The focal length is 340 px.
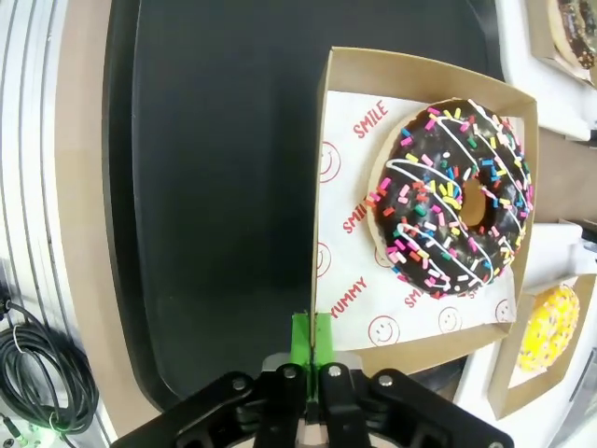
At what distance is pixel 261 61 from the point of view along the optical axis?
0.525 ft

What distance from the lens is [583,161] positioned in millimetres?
230

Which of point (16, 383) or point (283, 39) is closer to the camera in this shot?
point (283, 39)

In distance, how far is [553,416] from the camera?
12.78 inches

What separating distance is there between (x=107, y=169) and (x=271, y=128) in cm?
9.0

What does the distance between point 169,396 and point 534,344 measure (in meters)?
0.288

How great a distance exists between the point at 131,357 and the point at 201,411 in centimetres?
13.1

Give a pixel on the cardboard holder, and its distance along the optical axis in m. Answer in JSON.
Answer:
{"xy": [424, 348], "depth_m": 0.166}

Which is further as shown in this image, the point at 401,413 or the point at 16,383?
the point at 16,383

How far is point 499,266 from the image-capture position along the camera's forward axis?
146 millimetres

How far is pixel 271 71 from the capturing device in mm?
162

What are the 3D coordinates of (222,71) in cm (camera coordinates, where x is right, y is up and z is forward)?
(-3.6, 8.4, 16.0)

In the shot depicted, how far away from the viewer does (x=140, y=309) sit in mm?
184

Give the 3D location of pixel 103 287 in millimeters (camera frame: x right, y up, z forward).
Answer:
(-113, -31, 180)

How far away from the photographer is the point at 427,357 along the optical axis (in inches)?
6.38

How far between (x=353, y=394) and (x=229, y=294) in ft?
0.376

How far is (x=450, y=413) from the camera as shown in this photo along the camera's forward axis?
0.250 ft

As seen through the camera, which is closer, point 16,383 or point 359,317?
point 359,317
